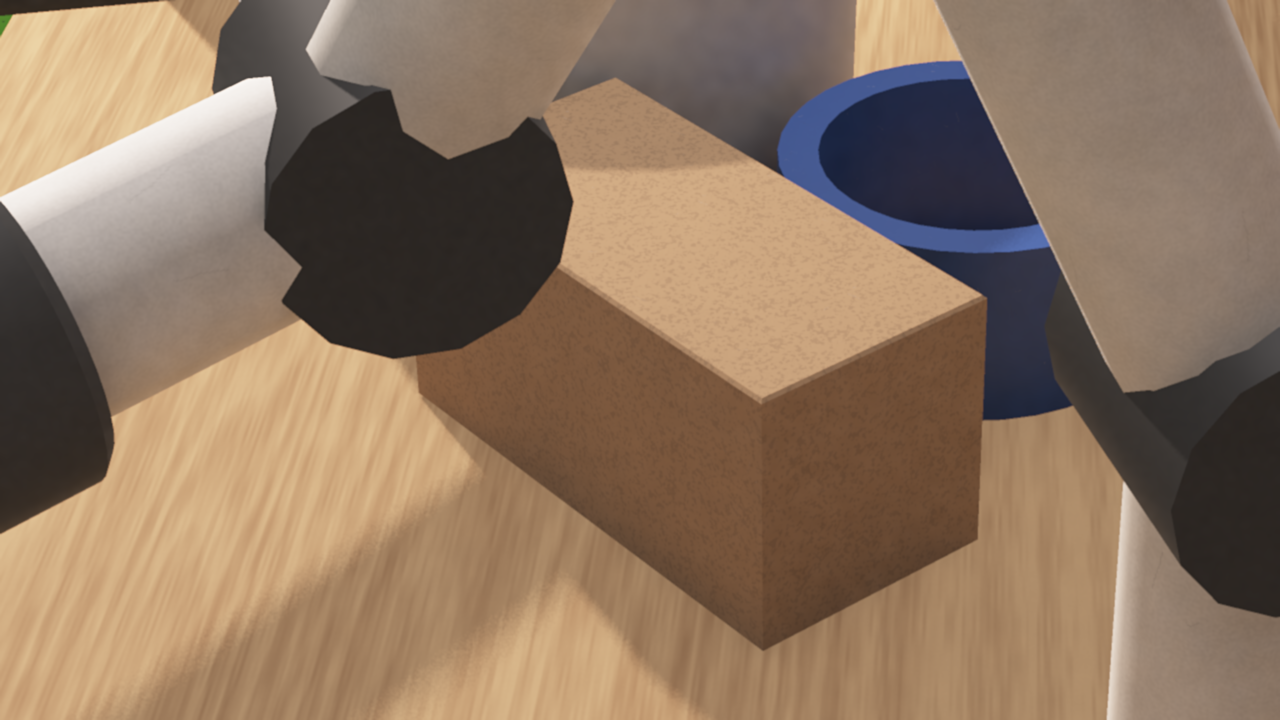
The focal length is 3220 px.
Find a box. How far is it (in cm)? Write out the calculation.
Pixel: (732, 376)
Edges: (628, 549), (832, 206)
Size in pixels = √((832 - 628)² + (549 - 206)²) = 399 px
Real size ≈ 9.1 cm
Depth = focal length · real size / size in pixels = 3220 · 9.1 / 399 = 73.4 cm
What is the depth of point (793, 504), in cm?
69.6
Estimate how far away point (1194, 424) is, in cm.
51.9
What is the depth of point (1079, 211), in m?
0.506
